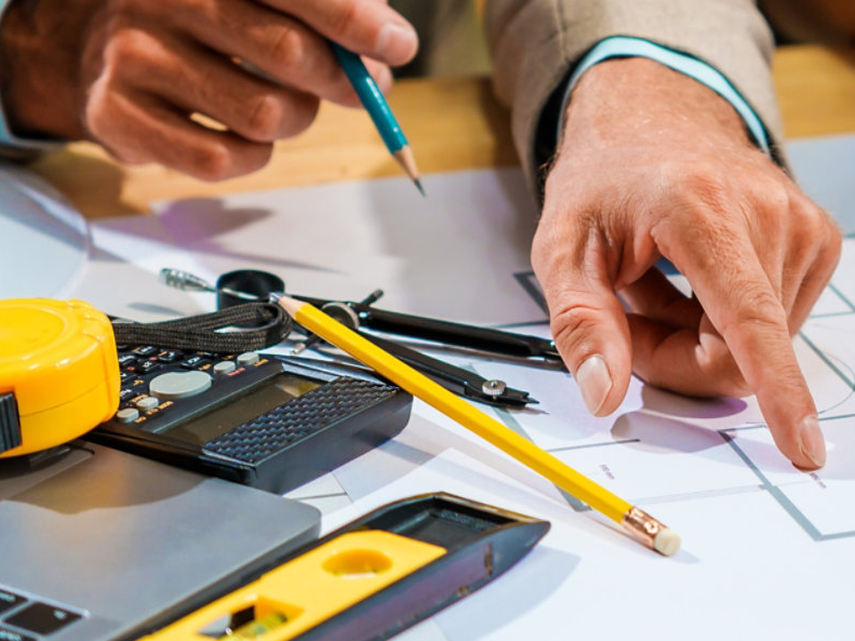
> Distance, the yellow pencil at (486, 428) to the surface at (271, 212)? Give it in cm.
23.0
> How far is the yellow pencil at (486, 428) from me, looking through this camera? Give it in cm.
64.3
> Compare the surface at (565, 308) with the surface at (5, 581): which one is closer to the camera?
surface at (5, 581)
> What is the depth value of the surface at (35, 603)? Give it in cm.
55.8
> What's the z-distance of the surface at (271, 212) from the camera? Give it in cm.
85.4
